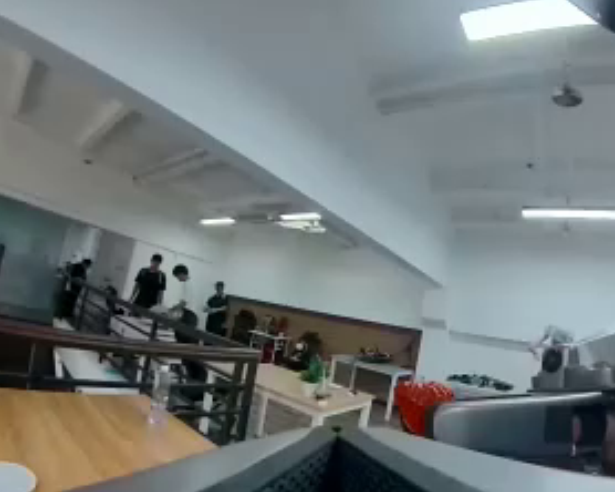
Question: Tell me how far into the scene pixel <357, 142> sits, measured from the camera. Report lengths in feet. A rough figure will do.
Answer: Roughly 8 ft.

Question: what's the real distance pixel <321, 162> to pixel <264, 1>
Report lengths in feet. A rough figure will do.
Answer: Roughly 4 ft.

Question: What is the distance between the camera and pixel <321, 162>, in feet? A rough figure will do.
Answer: Roughly 7 ft.

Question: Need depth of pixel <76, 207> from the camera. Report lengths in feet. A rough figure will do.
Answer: Roughly 17 ft.

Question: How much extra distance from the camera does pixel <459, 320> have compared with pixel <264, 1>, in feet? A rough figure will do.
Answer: Roughly 7 ft.

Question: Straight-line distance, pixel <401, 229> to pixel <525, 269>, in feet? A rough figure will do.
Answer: Roughly 6 ft.

